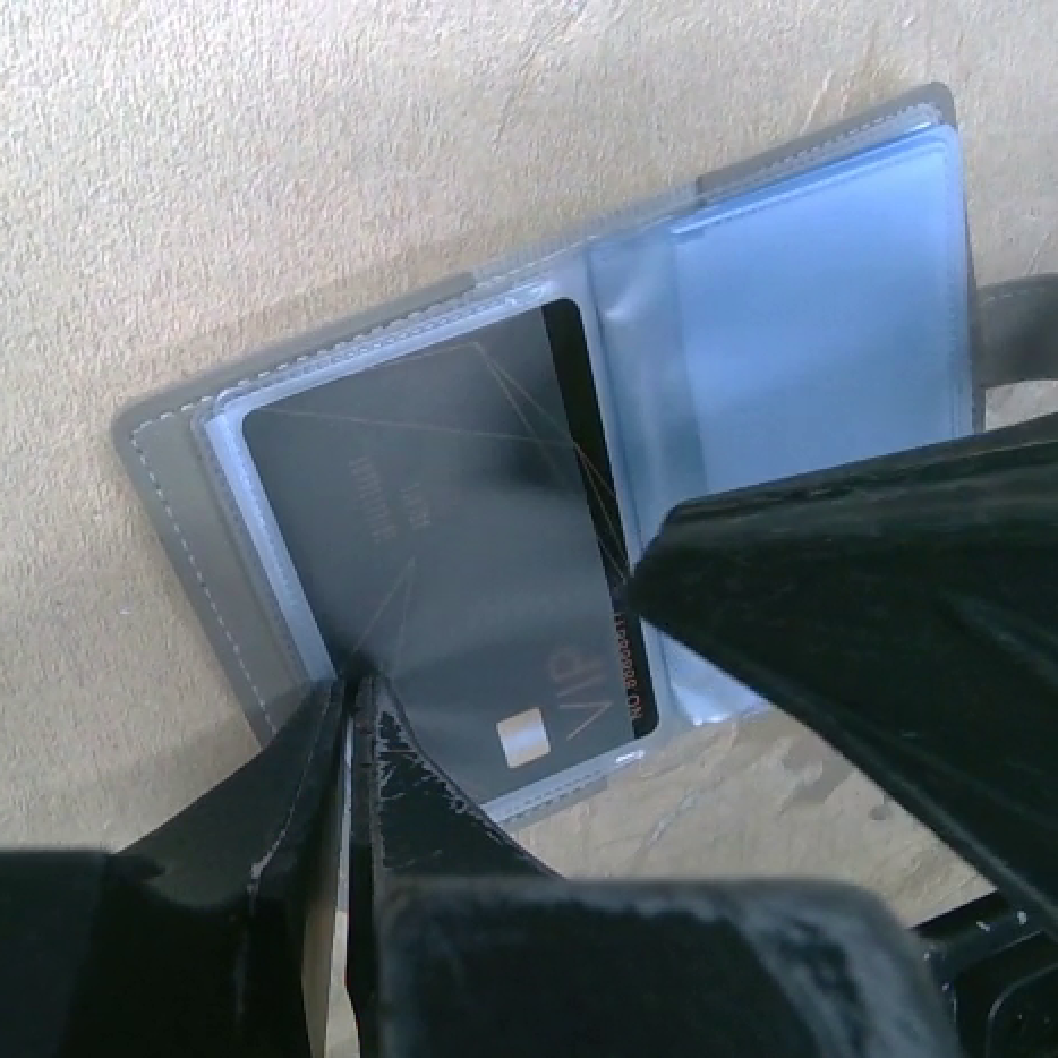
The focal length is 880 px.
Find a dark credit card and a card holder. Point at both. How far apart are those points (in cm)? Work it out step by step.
Dark credit card: pixel (440, 495), depth ≈ 14.5 cm
Card holder: pixel (778, 327), depth ≈ 15.3 cm
Gap across the image ≈ 6.6 cm
Depth gap = 15.3 − 14.5 = 0.8 cm
Total distance = √(gap across the image² + depth gap²) = √(6.6² + 0.8²) = 6.6 cm
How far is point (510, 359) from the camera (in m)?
0.143
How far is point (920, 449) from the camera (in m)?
0.103
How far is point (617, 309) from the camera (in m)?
0.147
